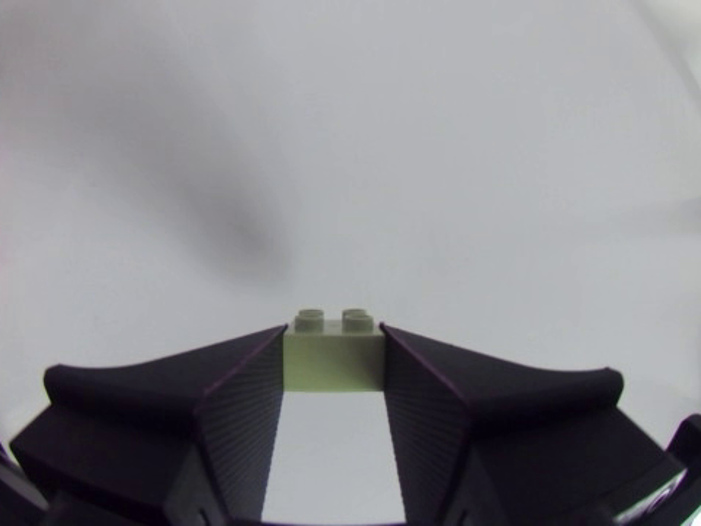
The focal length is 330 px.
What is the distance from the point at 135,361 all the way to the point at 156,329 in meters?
0.025

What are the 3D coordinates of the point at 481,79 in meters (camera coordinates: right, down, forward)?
(0.078, -0.106, 0.163)

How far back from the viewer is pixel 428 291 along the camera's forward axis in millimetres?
160

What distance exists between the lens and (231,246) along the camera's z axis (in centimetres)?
15.0

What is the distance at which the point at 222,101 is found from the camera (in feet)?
0.485

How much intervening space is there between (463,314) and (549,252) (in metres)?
0.066

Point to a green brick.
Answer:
[333, 358]

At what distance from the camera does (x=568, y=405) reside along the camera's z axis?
39 millimetres

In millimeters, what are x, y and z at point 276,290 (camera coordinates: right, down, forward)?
(-34, 13, 152)

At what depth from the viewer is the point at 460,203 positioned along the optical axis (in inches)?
6.35

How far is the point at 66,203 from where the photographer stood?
138 mm

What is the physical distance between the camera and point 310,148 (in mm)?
153

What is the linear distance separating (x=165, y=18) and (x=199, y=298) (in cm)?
17.6

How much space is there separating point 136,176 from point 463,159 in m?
0.173

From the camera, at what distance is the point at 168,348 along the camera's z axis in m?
0.147
